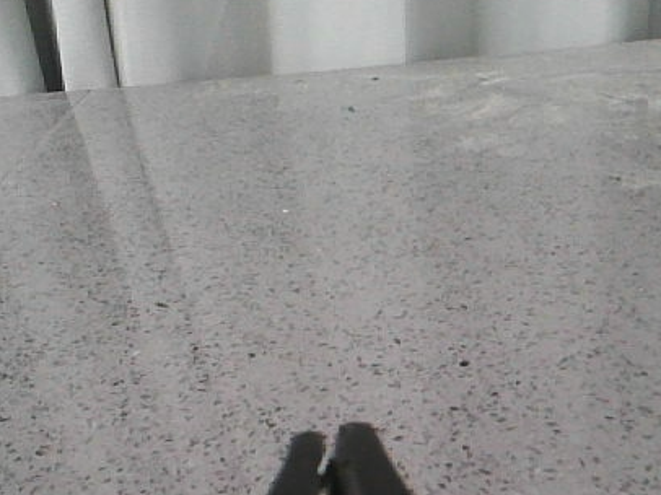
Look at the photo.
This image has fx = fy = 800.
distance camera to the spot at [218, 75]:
65.6 cm
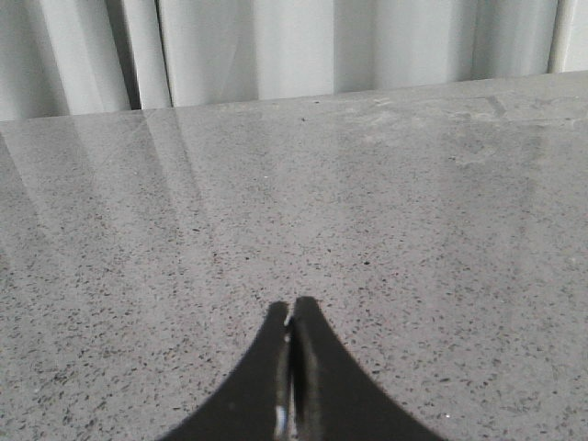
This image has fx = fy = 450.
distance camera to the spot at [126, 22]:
59.5 cm
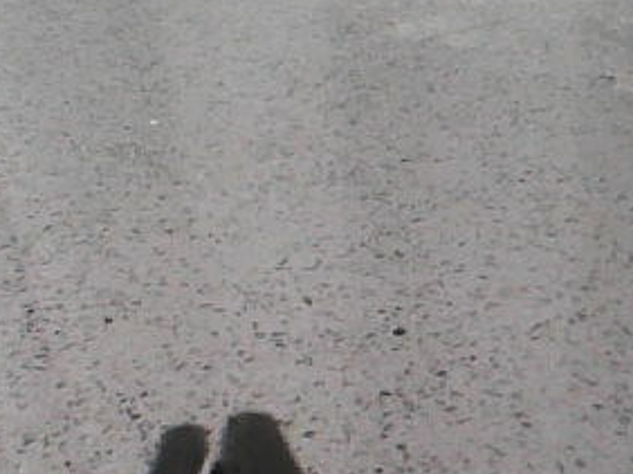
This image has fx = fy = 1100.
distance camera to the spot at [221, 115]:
39.8 cm
